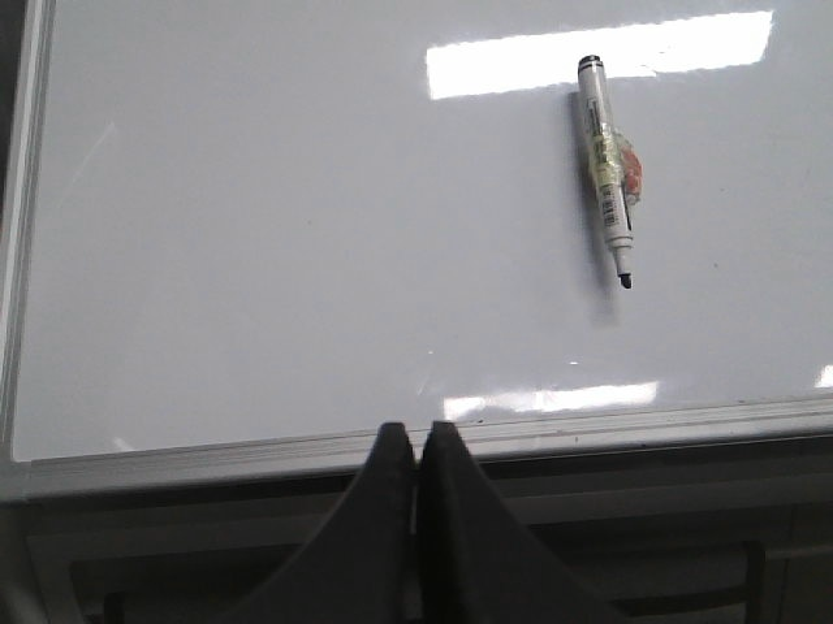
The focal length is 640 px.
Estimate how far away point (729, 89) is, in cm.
38.5
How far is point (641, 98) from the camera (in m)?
0.383
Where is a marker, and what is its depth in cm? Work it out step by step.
Location: (600, 130)
Opposite edges: (584, 58), (631, 286)
Apparent size = √((631 − 584)² + (286 − 58)²) = 233 px
Real size ≈ 13.4 cm
Depth = focal length × real size ÷ apparent size = 640 × 13.4 ÷ 233 = 36.8 cm
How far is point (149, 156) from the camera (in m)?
0.370
